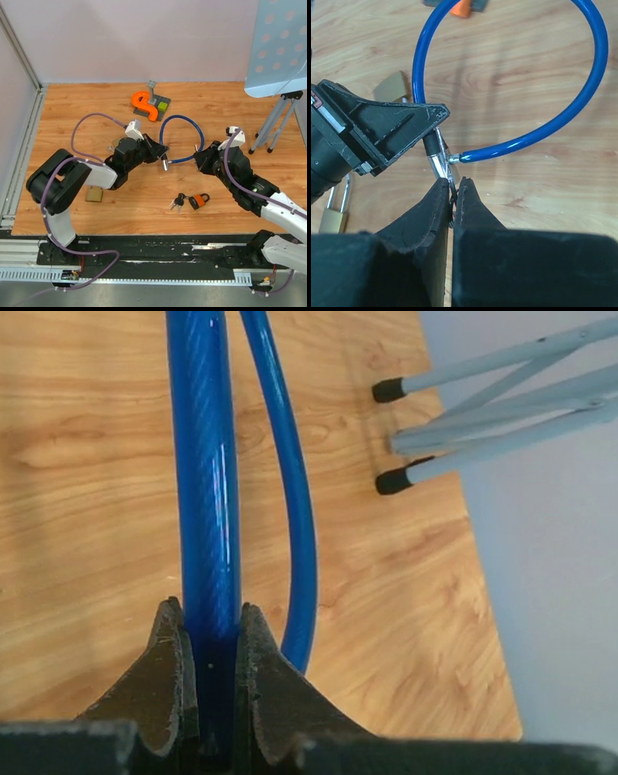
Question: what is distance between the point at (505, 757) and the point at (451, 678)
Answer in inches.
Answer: 20.3

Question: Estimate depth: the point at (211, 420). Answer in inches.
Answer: 4.3

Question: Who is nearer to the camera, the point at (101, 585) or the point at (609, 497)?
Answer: point at (101, 585)

